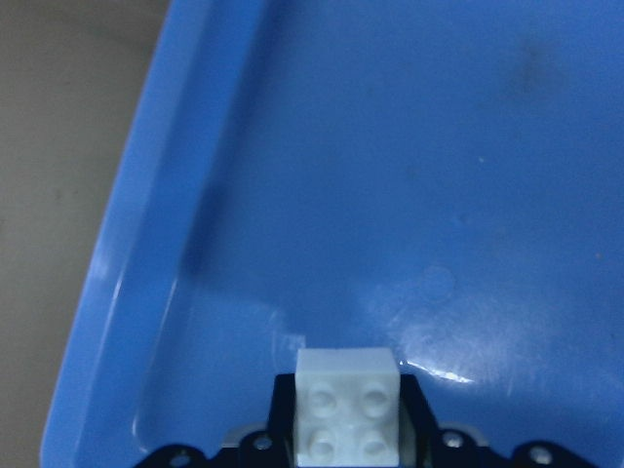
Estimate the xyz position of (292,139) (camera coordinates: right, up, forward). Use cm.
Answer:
(-0.9, 4.2, 19.7)

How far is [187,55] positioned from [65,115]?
0.255 feet

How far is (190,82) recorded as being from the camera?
16.1 centimetres

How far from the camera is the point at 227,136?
191 millimetres

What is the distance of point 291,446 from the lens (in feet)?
0.408

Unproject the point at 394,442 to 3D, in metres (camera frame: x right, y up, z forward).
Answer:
(0.026, -0.067, 0.146)

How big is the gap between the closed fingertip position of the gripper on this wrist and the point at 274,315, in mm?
59

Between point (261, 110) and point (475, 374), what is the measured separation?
0.502 feet

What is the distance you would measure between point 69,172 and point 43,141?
1.7 cm

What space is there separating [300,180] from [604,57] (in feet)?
0.455

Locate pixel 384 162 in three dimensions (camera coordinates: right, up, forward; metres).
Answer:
(0.031, 0.032, 0.197)

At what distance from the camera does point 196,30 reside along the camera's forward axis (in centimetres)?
15.8

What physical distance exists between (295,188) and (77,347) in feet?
0.353

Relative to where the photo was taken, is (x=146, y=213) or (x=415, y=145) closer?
(x=146, y=213)

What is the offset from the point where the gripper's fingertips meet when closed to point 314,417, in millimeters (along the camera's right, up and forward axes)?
(-12, -1, -14)

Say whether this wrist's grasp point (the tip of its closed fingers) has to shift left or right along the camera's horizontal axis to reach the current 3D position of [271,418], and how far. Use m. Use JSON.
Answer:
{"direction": "left", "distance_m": 0.024}

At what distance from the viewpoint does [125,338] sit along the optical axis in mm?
178

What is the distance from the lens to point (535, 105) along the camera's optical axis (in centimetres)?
19.3

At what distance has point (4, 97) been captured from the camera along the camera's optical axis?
0.199 m

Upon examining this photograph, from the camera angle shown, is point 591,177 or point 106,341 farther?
point 591,177

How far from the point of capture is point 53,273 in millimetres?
208

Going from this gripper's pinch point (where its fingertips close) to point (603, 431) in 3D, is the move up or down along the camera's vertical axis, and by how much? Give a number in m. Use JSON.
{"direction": "down", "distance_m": 0.034}

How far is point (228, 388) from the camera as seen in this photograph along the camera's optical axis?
211mm

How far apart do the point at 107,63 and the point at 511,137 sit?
0.178 meters
